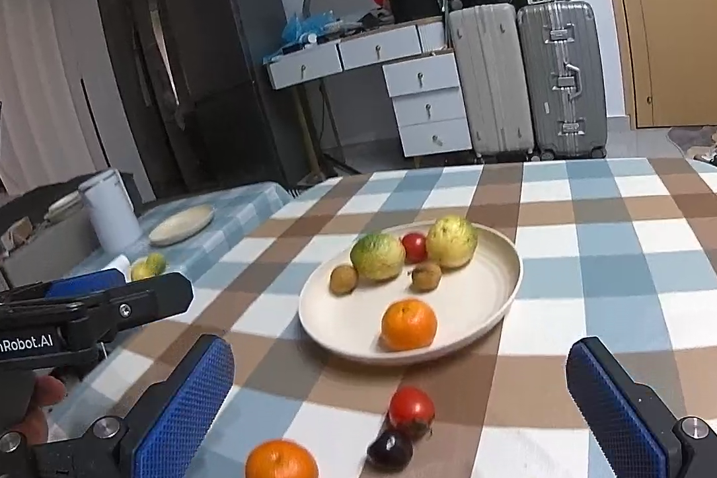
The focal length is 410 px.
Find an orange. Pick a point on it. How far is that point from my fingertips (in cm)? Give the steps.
Where the fingertips would meet: pixel (403, 341), depth: about 12.9 cm
Orange: pixel (409, 324), depth: about 28.4 cm
Forward = object depth - fingertip depth = 28.4 - 12.9 = 15.5 cm
Right of the fingertips: about 0.6 cm
Down from the fingertips: about 3.1 cm
Distance = sqrt(forward^2 + right^2 + down^2) = sqrt(15.5^2 + 0.6^2 + 3.1^2) = 15.8 cm
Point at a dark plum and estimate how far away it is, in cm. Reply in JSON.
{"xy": [390, 449], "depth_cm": 20.5}
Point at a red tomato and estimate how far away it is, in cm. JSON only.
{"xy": [414, 246], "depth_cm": 40.2}
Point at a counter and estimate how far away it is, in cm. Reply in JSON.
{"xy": [632, 248], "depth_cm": 34.8}
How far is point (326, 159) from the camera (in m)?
2.446
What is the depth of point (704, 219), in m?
0.354
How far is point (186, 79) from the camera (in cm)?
211.7
